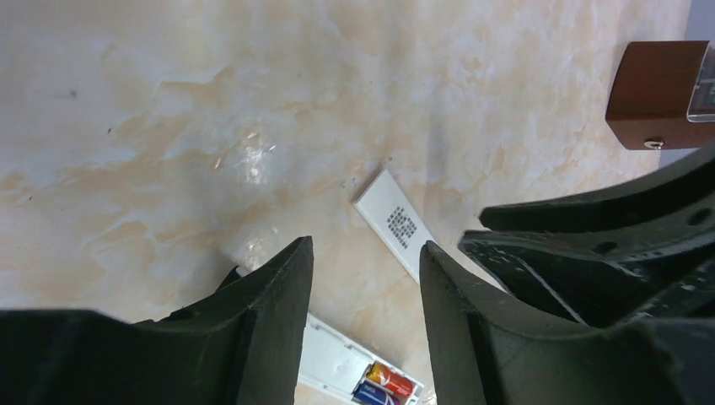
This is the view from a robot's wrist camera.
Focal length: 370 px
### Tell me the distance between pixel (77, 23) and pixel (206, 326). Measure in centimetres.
They're about 11.8 cm apart.

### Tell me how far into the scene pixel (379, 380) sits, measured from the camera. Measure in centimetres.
The camera is 20.7 cm from pixel (379, 380).

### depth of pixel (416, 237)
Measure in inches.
I'd say 9.3 in.

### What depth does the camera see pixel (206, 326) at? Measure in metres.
It's 0.062 m away.

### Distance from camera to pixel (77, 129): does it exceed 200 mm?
no

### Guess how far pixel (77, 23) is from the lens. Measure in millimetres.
Around 118 mm.

